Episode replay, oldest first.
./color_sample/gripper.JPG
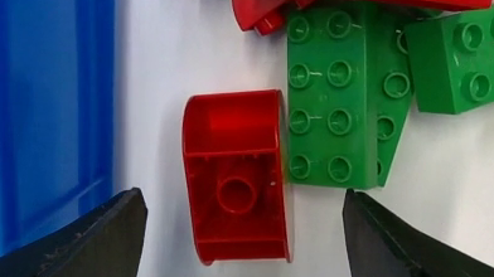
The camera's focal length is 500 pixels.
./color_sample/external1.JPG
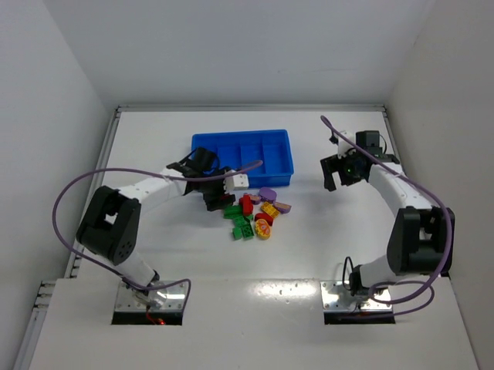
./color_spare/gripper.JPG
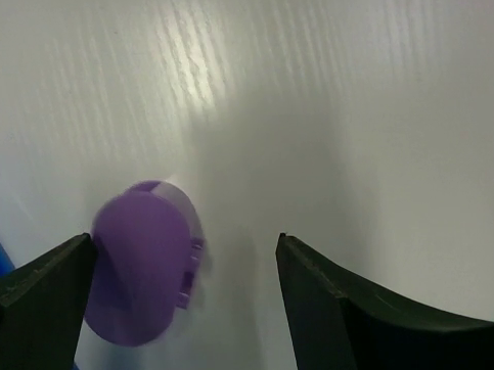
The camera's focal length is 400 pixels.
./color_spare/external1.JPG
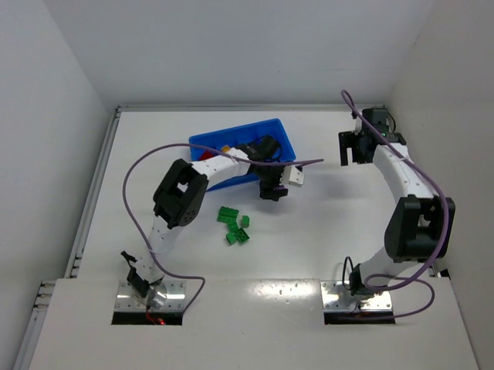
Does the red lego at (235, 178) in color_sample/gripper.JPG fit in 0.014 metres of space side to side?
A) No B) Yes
A
